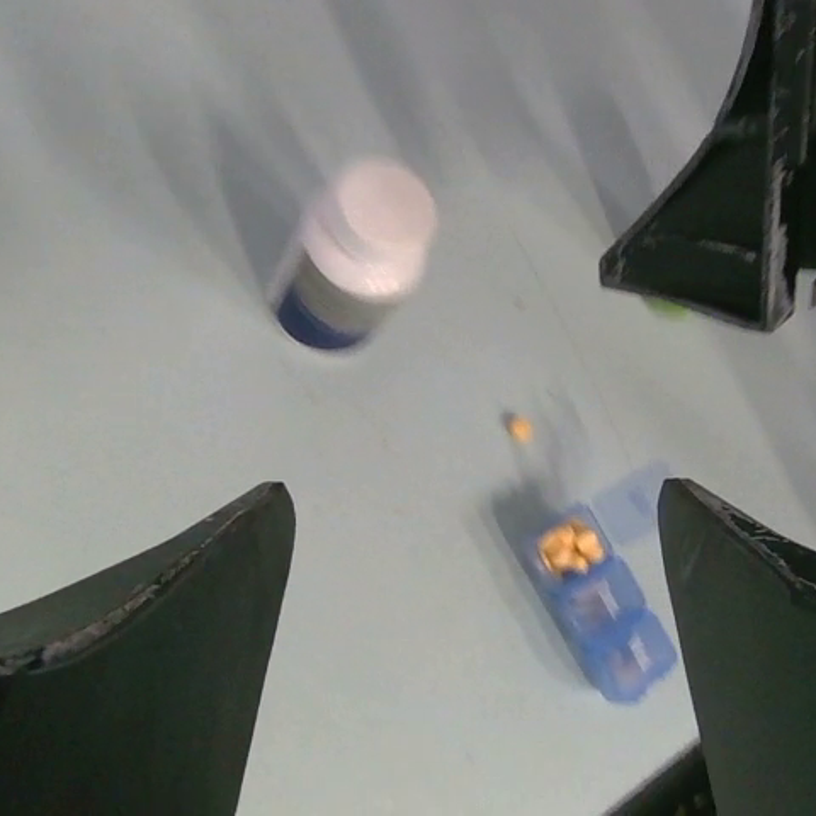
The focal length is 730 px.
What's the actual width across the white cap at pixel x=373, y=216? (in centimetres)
About 4.4 centimetres.
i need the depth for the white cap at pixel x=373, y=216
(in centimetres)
Estimated at 26.3 centimetres.
